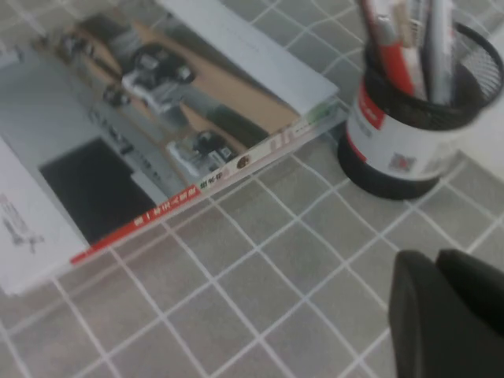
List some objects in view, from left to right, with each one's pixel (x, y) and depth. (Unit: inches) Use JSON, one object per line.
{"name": "magazine", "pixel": [115, 123], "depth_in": 14.2}
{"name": "black mesh pen holder", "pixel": [395, 145], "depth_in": 12.4}
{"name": "gray pen", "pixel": [439, 51], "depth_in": 12.5}

